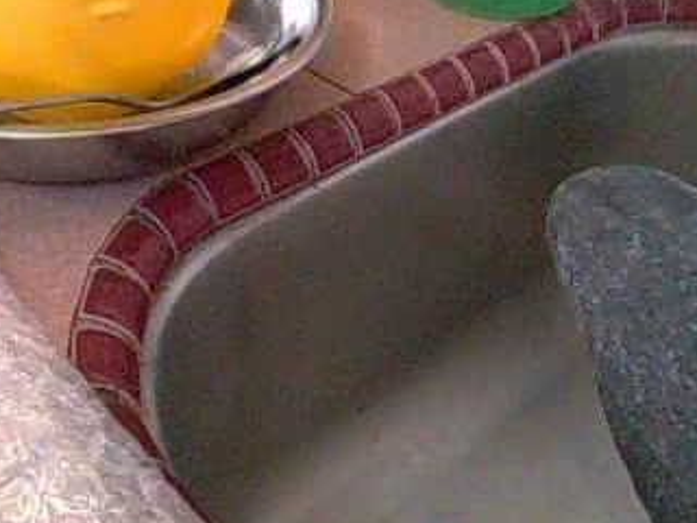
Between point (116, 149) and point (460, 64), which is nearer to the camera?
point (116, 149)

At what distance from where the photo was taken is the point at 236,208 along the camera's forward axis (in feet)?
0.83

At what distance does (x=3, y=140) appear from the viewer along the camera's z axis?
0.689 ft

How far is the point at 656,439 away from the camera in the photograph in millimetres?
85

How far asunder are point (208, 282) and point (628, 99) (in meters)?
0.21

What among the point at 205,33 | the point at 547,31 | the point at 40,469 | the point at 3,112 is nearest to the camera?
the point at 40,469

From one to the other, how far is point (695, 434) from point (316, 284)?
0.721 feet

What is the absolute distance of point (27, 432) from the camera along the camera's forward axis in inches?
5.98

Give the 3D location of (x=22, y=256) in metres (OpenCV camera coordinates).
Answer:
(-0.083, -0.001, 0.216)

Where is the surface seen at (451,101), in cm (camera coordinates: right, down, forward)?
(3.5, -5.6, 31.0)

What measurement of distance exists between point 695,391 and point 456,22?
0.28m

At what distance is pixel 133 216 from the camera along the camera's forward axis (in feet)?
0.77

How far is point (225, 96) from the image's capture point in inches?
8.95

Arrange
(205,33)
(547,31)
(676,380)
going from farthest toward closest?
(547,31) > (205,33) > (676,380)

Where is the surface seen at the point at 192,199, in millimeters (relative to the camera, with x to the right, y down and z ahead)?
(-44, -18, 247)

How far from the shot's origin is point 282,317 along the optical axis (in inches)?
11.36

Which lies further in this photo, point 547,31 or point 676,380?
point 547,31

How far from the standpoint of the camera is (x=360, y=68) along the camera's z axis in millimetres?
306

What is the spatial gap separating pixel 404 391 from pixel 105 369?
182mm

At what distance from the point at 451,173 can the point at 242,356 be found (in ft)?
0.34

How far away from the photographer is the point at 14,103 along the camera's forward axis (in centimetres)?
21.7

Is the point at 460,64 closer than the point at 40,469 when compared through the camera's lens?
No

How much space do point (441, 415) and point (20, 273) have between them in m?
0.21
